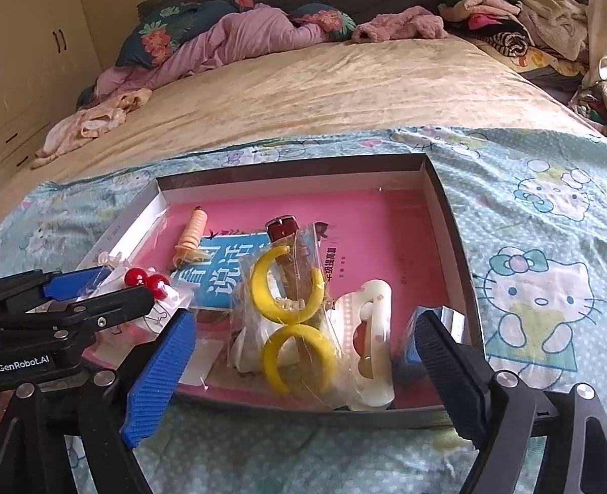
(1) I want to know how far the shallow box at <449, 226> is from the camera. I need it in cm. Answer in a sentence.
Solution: The camera depth at the shallow box at <449, 226> is 19.9 cm.
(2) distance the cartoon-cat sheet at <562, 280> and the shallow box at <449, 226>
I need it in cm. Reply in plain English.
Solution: Straight-line distance, the cartoon-cat sheet at <562, 280> to the shallow box at <449, 226>: 10.1 cm.
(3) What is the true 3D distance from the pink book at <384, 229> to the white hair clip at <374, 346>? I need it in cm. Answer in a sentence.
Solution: The estimated distance from the white hair clip at <374, 346> to the pink book at <384, 229> is 12.6 cm.
